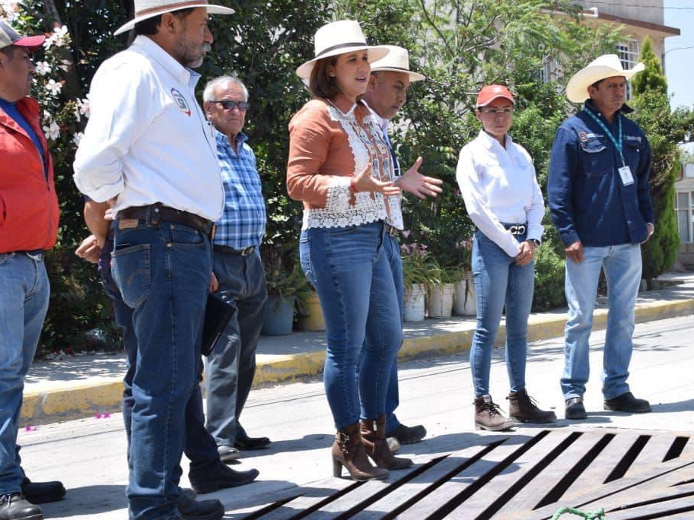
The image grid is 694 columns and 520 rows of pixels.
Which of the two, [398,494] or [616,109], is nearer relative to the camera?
[398,494]

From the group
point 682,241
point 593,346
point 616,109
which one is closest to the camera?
point 616,109

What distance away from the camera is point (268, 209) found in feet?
35.9

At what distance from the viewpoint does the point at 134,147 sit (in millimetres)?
3798

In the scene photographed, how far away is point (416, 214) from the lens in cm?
1246

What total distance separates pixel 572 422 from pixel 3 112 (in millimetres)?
3579

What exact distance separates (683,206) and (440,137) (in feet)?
43.9

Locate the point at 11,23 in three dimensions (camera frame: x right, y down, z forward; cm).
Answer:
(-286, -202, 907)

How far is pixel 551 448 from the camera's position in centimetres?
527

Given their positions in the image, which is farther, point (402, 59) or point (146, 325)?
point (402, 59)

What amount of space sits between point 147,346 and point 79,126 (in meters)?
6.09

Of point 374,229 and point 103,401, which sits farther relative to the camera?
point 103,401

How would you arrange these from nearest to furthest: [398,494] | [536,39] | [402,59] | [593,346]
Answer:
[398,494]
[402,59]
[593,346]
[536,39]

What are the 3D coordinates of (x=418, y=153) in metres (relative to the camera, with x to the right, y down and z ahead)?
(0.86, -1.27, 12.74)

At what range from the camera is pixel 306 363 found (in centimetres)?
916

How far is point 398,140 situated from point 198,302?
30.3 ft

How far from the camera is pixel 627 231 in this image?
6406 mm

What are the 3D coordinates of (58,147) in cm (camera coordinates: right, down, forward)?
(-251, -98, 929)

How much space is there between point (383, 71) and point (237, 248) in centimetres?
123

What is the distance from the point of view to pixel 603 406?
6663mm

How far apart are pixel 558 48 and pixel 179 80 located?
36.3ft

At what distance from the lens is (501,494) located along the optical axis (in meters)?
4.44

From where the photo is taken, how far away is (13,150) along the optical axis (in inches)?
181
